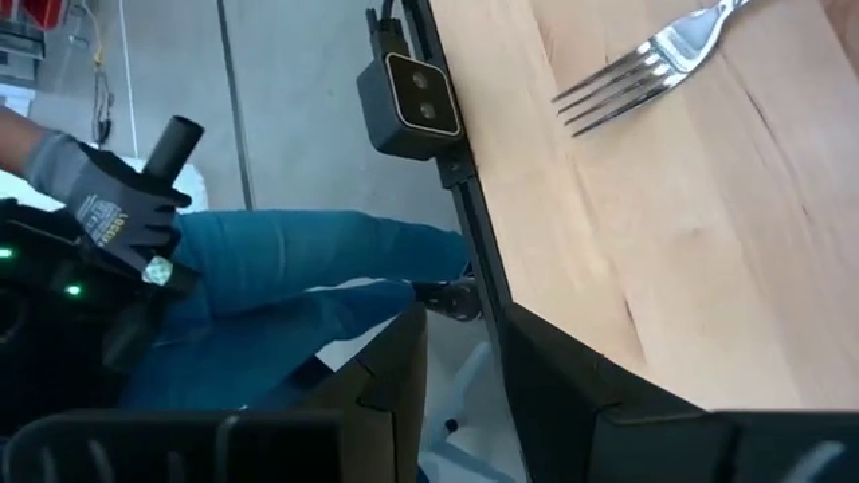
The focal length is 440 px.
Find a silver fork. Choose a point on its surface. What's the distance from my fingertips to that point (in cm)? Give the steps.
Where the fingertips would meet: at (467, 317), depth: about 10.9 cm
Silver fork: at (658, 66), depth: about 17.5 cm
Forward = object depth - fingertip depth = 17.5 - 10.9 = 6.6 cm
Right of the fingertips: about 8.4 cm
Down from the fingertips: about -9.0 cm
Total distance = sqrt(forward^2 + right^2 + down^2) = sqrt(6.6^2 + 8.4^2 + (-9.0)^2) = 14.0 cm
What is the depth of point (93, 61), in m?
3.466
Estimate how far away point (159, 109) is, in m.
2.606
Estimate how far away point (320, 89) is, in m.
1.524
